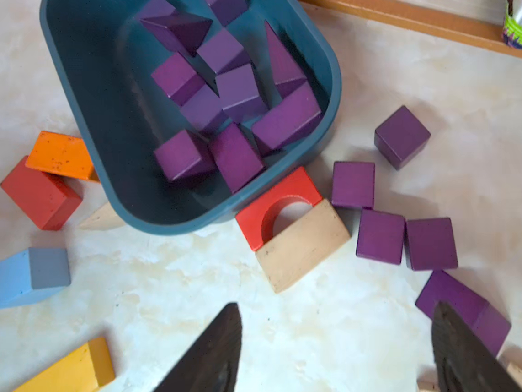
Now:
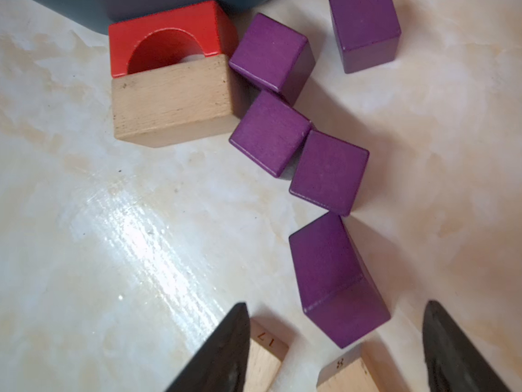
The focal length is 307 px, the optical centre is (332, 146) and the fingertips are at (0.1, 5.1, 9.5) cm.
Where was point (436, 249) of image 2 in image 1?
[515, 260]
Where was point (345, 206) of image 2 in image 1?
[452, 261]
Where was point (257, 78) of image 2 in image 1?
[355, 204]
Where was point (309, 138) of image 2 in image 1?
[408, 227]
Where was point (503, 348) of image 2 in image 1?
out of view
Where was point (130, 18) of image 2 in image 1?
[248, 204]
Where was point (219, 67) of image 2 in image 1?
[327, 208]
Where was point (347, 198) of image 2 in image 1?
[451, 255]
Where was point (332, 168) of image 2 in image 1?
[433, 240]
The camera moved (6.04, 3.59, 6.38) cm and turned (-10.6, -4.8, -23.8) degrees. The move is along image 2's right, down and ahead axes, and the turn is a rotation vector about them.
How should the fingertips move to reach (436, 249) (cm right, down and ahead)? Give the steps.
Same point in image 1: (515, 260)
Lens distortion: small, but non-square pixels can throw off triangulation
Depth by eye ≈ 15.6 cm
Right of the camera ≈ 5.3 cm
Down from the camera ≈ 4.9 cm
Offset = (right, down, depth) - fingertips = (5.3, 4.9, 15.6) - (0.1, 5.1, 9.5) = (5.2, -0.2, 6.1) cm
Would closing now pinch that exact spot? no
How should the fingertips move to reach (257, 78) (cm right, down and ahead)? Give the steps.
Same point in image 1: (355, 204)
Lens distortion: small
Corrected for the turn = (355, 204) rotated by (10.6, 4.8, 23.8) degrees = (366, 158)
Disparity in x = 366 - 257 = 109 px
Pixels from centre = 366 - 332 = 34 px
Depth = (focal length * move right - pixels from centre * move ahead) / disparity = (307 * 6.04 - 34 * 6.38) / 109 = (1854.28 - 216.92) / 109 = 1637.36 / 109 = 15.0 cm
Right of the camera ≈ -3.7 cm
Down from the camera ≈ -3.1 cm
Offset = (right, down, depth) - fingertips = (-3.7, -3.1, 15.0) - (0.1, 5.1, 9.5) = (-3.8, -8.2, 5.5) cm
Would closing now pinch that exact spot? no
